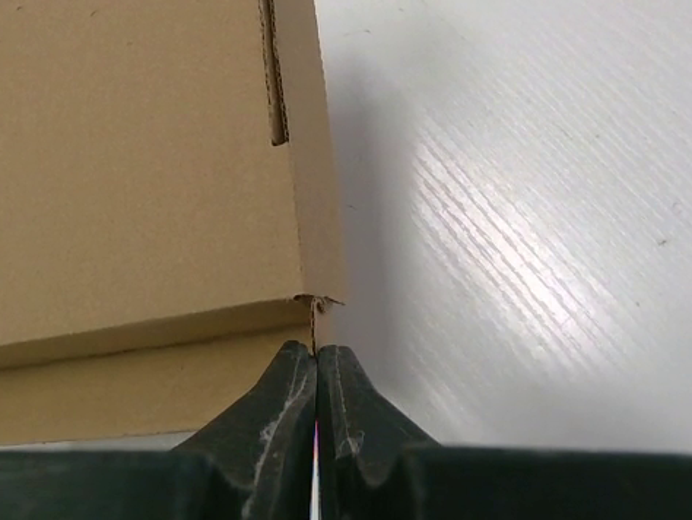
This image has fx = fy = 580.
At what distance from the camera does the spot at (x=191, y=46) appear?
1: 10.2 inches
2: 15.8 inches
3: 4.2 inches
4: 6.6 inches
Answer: 4: 6.6 inches
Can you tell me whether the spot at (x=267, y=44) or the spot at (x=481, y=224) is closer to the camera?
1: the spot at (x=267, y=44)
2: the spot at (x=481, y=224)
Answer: 1: the spot at (x=267, y=44)
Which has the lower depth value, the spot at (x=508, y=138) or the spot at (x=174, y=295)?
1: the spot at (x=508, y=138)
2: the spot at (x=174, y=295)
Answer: 2: the spot at (x=174, y=295)
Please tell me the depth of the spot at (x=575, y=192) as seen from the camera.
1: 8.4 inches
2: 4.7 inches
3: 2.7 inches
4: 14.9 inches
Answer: 1: 8.4 inches
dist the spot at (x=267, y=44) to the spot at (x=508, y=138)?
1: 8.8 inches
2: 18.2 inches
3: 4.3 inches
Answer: 3: 4.3 inches
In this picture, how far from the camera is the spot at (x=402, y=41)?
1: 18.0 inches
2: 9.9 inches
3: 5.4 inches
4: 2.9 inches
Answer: 2: 9.9 inches
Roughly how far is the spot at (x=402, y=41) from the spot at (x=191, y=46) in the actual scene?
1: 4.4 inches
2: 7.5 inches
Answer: 1: 4.4 inches
